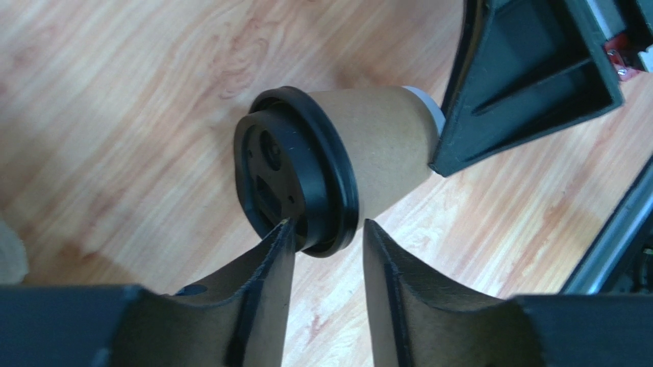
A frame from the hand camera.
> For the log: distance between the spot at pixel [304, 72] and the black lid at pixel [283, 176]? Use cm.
10.5
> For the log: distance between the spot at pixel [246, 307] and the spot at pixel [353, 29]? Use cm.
21.4
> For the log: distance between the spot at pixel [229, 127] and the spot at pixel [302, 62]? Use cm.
6.5
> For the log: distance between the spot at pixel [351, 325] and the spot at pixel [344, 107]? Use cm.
18.0
